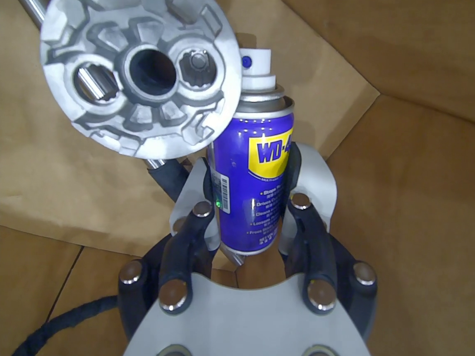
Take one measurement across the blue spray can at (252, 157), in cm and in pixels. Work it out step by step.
Physical span ≈ 4.1 cm
Edges: (208, 151), (287, 163)
Apparent span = √((287 - 208)² + (163 - 151)²) = 80 px
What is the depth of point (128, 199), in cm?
14.4
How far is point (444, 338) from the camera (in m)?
0.07
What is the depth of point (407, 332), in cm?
8.2
